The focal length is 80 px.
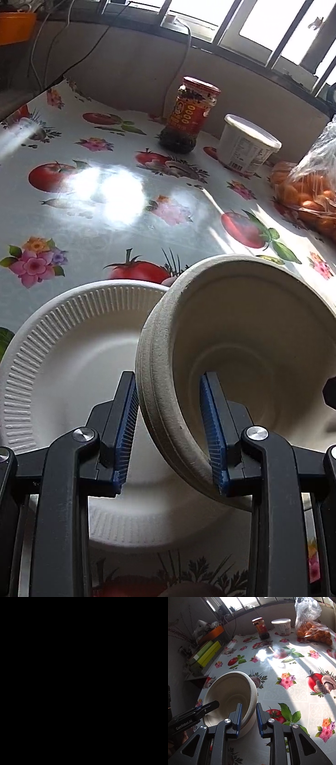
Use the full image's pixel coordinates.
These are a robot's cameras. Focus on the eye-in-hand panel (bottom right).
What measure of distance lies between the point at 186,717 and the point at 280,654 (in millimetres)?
341

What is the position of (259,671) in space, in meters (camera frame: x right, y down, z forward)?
(0.025, -0.034, 0.282)

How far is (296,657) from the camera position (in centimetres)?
24.8

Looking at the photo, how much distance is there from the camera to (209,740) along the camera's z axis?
5.5 centimetres

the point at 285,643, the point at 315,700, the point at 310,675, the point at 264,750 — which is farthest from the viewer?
the point at 285,643

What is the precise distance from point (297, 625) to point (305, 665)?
23.6 centimetres

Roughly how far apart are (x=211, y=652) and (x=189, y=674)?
0.554 metres

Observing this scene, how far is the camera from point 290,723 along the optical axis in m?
0.143

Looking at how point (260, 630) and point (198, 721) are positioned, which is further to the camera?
point (260, 630)

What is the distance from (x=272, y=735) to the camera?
63 mm

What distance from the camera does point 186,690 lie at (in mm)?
836

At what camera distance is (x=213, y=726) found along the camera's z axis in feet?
0.221

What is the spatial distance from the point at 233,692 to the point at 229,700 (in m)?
0.026

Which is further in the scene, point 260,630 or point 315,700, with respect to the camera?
point 260,630

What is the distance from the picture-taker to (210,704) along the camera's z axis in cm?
14.7

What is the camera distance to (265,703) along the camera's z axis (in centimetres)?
19.9

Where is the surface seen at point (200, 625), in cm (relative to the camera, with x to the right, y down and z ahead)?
(-51.0, -57.0, 52.4)
